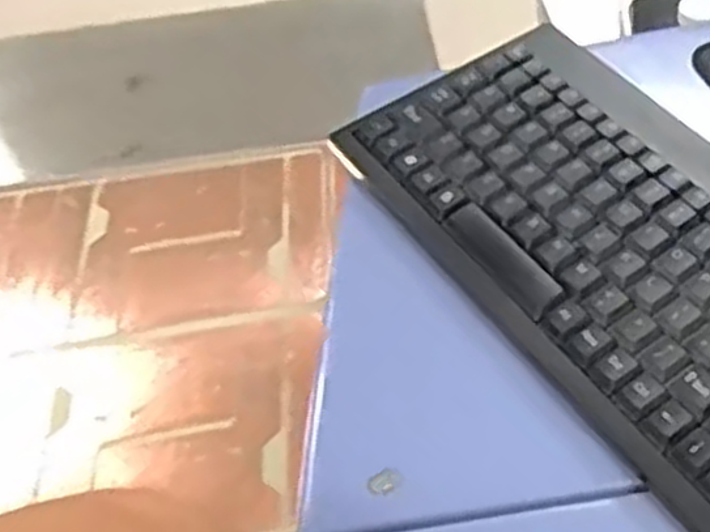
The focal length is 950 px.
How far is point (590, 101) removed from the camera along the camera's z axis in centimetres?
48.7

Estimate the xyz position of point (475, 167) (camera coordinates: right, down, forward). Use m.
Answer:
(0.062, -0.049, 0.476)

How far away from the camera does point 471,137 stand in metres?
0.490

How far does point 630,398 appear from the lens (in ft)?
1.209

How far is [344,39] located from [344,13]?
30 mm

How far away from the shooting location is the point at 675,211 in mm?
424

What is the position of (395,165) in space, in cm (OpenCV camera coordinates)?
(2.4, -5.1, 49.0)

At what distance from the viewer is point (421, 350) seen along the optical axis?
43.4 cm

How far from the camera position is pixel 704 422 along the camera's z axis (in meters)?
0.353

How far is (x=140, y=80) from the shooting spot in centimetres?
112.9

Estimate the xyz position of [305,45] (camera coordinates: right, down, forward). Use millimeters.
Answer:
(-45, -252, 1139)

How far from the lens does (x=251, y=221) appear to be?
0.851 meters

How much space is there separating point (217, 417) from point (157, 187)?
268mm

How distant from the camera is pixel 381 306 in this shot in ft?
1.478
